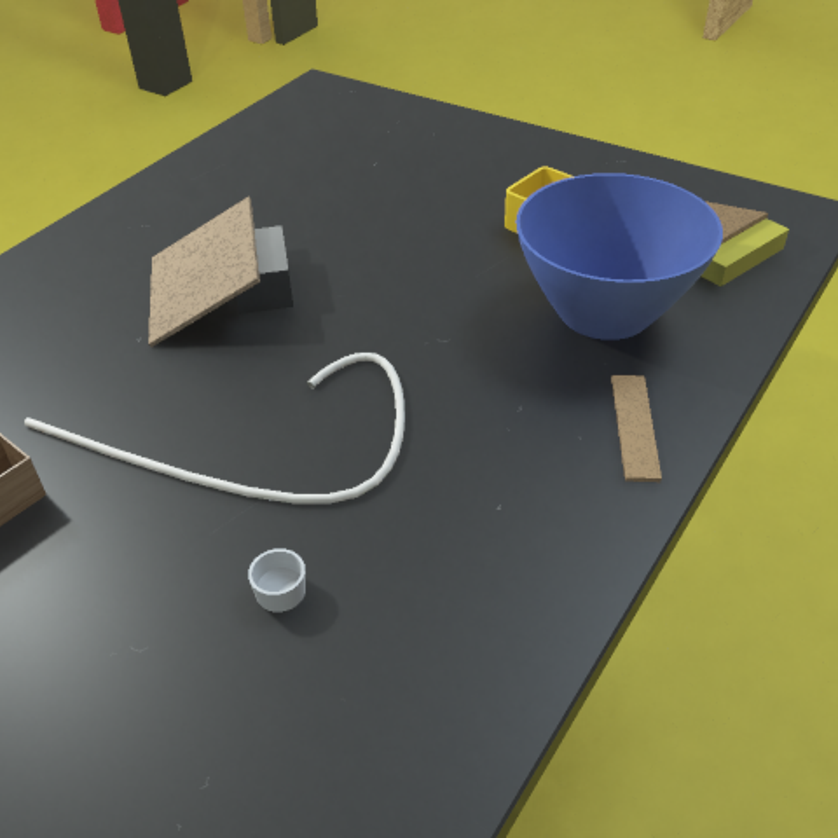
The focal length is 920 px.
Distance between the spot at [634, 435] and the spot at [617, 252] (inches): 8
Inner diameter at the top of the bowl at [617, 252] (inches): 6
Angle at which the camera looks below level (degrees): 44
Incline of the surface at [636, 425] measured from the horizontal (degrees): 0
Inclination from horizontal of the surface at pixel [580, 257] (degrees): 60
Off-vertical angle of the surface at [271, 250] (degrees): 90
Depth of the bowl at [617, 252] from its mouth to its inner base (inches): 3
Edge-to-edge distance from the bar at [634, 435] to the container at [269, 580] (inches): 9
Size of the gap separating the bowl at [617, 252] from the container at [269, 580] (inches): 12
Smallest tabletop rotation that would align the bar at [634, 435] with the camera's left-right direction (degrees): 86
